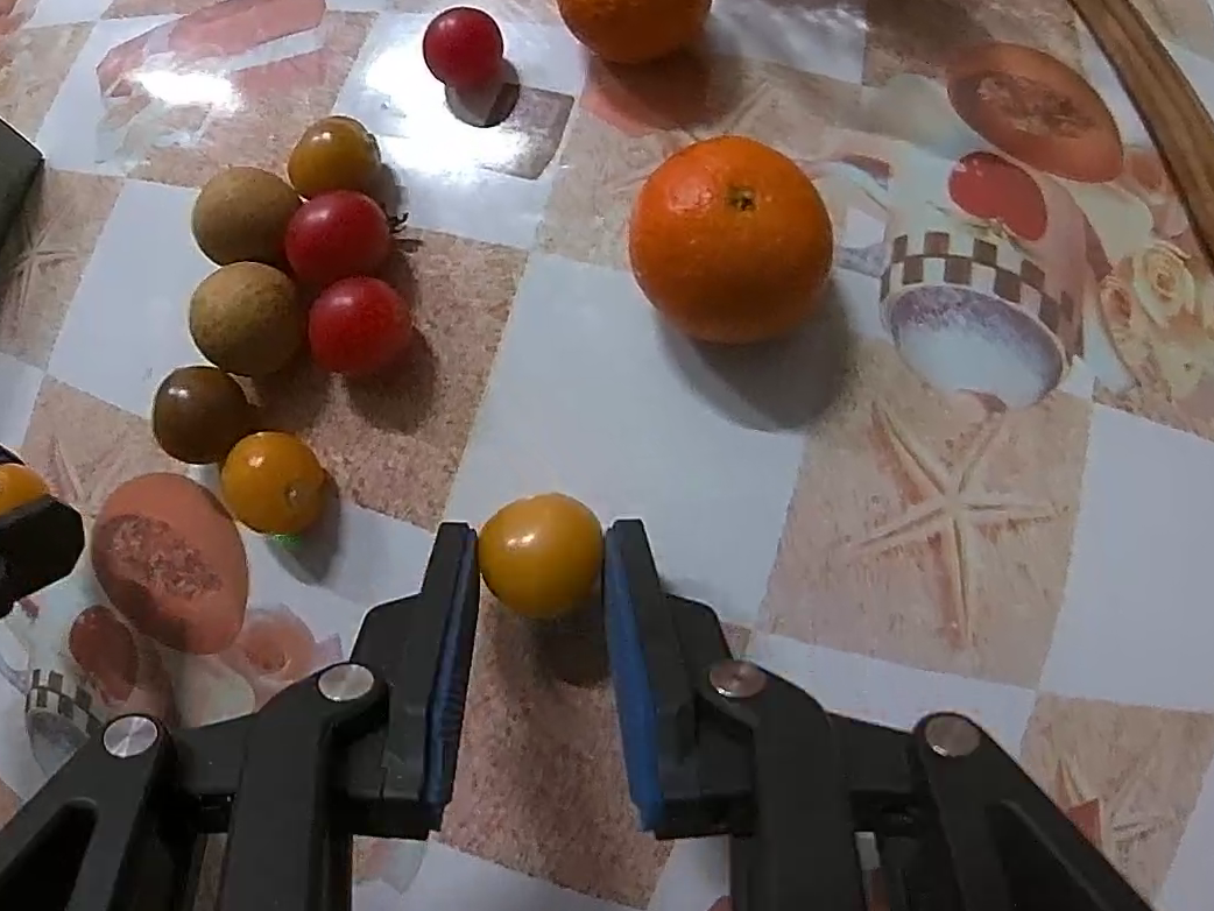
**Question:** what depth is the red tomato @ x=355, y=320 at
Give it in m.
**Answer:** roughly 0.137m

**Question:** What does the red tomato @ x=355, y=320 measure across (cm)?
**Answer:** roughly 2.1cm

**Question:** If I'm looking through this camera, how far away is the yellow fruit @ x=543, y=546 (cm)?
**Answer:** roughly 11.2cm

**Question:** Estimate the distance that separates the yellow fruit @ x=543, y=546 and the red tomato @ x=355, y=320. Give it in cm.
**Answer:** roughly 5.8cm

